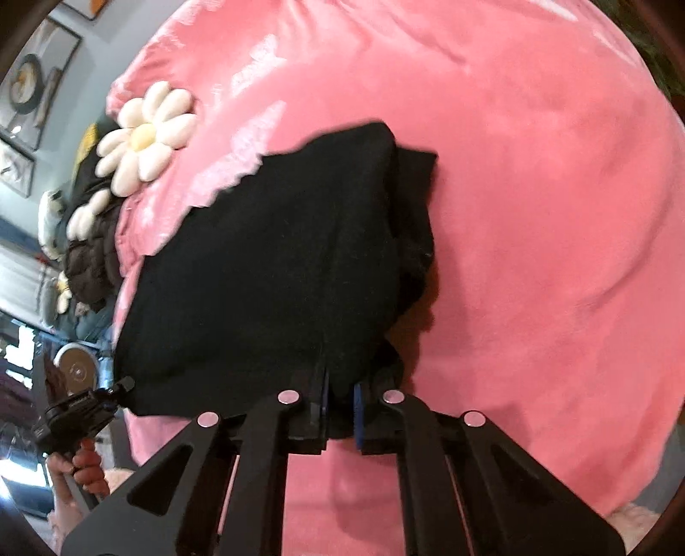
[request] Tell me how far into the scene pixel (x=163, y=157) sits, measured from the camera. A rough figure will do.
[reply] Approximately 71 cm.
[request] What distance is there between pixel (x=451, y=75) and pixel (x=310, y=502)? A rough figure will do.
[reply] Approximately 46 cm.
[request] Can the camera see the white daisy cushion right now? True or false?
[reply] True.
